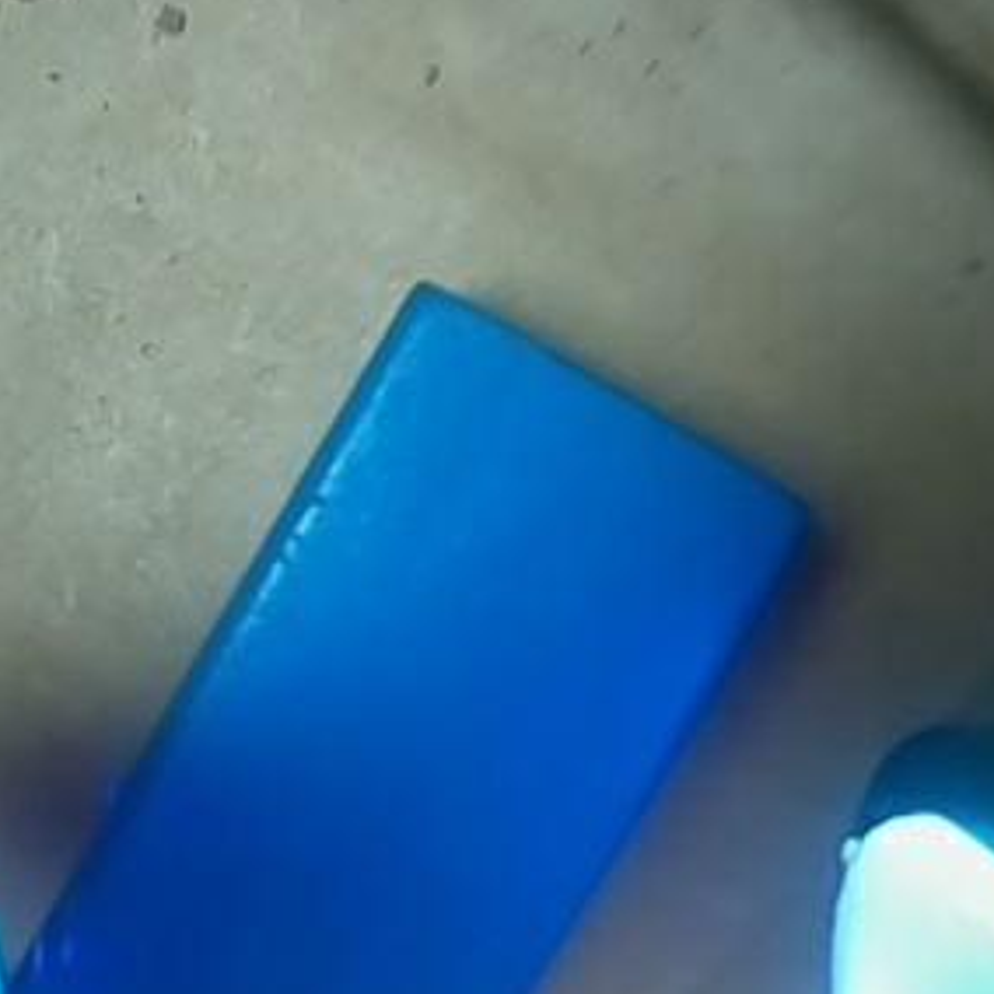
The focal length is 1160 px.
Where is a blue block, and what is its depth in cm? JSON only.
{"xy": [491, 614], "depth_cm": 7.4}
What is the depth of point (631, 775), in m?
0.073
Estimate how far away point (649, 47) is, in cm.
8.3
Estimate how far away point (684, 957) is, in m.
0.084
